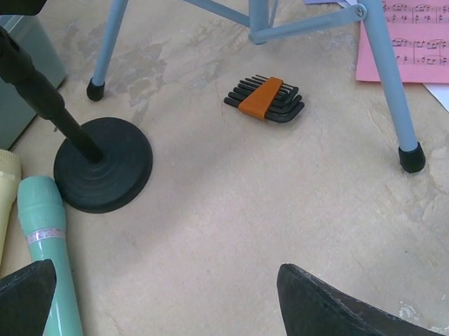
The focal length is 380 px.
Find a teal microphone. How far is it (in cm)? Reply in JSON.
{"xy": [42, 216], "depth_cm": 36.1}
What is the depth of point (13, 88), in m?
0.404
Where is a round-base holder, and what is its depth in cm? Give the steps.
Position in the image: (98, 186)
Endpoints: (65, 202), (140, 131)
Apparent size = sqrt((140 - 65)^2 + (202 - 131)^2) = 103 px
Real size: about 10.9 cm
Distance from the camera = focal length * real size / apparent size = 380 * 10.9 / 103 = 40.2 cm
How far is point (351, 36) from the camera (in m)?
0.402
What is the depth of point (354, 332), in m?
0.083
